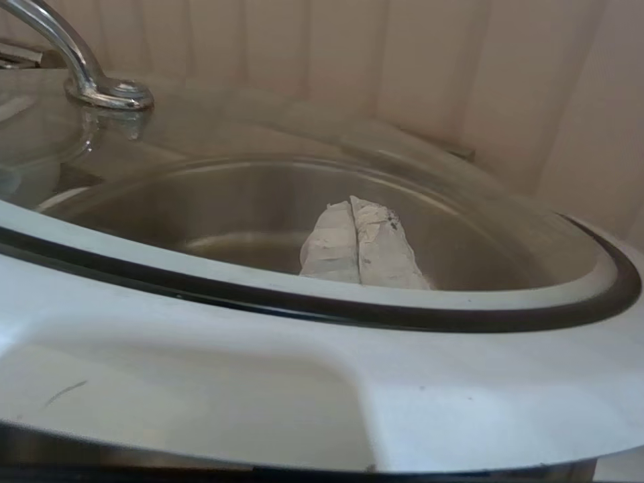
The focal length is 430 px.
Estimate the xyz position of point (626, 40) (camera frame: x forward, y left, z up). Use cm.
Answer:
(27.1, -19.1, 12.6)

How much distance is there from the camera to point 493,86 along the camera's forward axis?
0.325m

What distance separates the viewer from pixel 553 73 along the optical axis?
0.982 ft

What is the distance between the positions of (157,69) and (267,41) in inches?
6.86

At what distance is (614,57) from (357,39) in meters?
0.188

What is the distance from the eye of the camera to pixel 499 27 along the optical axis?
0.305m

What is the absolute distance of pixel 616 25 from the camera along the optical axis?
0.270 meters

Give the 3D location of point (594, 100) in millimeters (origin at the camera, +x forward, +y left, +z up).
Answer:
(294, -185, 96)

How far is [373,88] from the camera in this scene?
0.378 m

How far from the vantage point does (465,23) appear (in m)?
0.315

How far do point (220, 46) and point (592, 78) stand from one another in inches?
13.45

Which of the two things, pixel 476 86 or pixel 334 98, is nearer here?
pixel 476 86

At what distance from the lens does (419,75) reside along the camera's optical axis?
351mm

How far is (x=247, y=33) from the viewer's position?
42.3 cm

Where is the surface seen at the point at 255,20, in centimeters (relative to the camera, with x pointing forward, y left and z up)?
(41.2, 6.3, 21.2)

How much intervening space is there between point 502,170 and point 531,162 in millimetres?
24

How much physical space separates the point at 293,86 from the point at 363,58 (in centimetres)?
8.3

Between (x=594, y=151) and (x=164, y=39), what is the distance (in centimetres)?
44.4

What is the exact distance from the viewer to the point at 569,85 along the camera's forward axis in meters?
0.298
